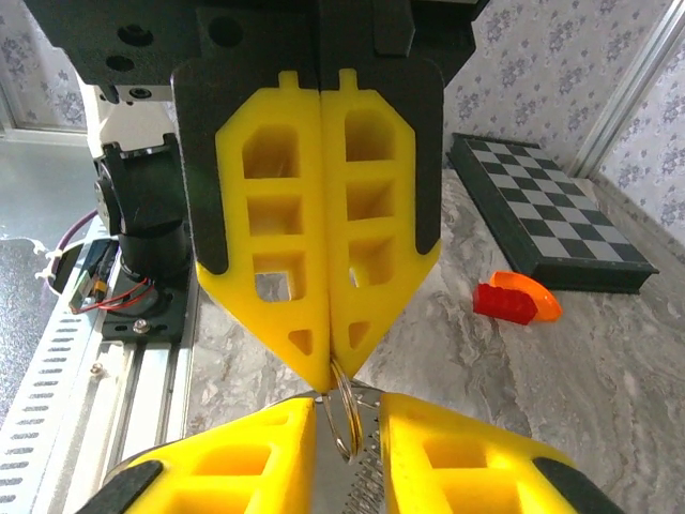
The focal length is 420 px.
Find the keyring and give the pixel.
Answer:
[349,455]

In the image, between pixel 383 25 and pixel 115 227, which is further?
pixel 115 227

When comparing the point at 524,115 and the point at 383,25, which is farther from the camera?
the point at 524,115

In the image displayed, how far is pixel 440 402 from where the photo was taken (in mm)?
390

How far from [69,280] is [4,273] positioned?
5.9 cm

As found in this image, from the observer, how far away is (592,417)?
403mm

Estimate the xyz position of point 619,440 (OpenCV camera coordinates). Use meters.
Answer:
(0.258, 0.172, 0.388)

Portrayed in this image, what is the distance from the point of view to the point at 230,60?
0.246ft

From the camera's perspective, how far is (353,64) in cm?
8.0

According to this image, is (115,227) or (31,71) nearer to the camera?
(115,227)

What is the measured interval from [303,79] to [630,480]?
445 mm

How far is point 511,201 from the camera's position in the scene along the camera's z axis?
61.1 centimetres

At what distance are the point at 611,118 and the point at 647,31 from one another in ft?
0.476

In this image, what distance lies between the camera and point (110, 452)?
12.24 inches

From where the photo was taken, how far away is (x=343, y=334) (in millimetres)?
88

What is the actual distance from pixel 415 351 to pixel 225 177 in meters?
0.381

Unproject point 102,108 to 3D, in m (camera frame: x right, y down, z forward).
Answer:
(-0.194, -0.119, 0.332)

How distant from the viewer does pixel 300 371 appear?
0.286 feet

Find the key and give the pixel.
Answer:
(359, 488)
